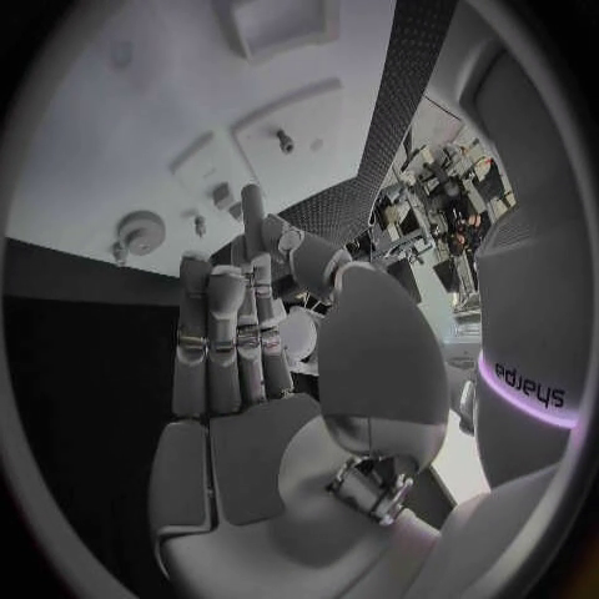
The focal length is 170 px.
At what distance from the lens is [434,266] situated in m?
2.297

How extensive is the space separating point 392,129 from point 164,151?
29.1 centimetres

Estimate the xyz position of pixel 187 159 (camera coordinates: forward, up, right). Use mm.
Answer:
(119, 106, -103)

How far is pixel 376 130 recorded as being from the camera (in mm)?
176

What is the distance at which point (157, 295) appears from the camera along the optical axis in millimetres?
309

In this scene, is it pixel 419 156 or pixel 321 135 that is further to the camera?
pixel 419 156

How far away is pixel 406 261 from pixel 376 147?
3.833ft

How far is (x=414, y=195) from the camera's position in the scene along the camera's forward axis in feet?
6.439

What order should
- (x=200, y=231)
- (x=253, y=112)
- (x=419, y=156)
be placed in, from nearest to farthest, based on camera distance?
(x=253, y=112) → (x=200, y=231) → (x=419, y=156)

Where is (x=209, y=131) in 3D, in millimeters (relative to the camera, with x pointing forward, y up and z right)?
(108, 118, -76)

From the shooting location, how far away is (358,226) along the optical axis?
0.503 metres

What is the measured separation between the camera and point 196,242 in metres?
0.238

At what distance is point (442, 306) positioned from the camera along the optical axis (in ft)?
7.501

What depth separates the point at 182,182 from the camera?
0.137 meters

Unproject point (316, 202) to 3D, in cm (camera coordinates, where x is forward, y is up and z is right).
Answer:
(30.1, 14.7, 4.0)

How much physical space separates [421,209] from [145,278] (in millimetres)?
3106

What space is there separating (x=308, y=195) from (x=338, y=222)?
7.34 inches

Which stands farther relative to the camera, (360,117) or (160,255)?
(160,255)

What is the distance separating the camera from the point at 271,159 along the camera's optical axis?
16.6cm

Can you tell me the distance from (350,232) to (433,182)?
2.303m

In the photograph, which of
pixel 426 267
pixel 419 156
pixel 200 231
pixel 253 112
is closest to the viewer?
pixel 253 112

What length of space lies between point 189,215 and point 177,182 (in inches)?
2.04

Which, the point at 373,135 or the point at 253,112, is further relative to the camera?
the point at 373,135
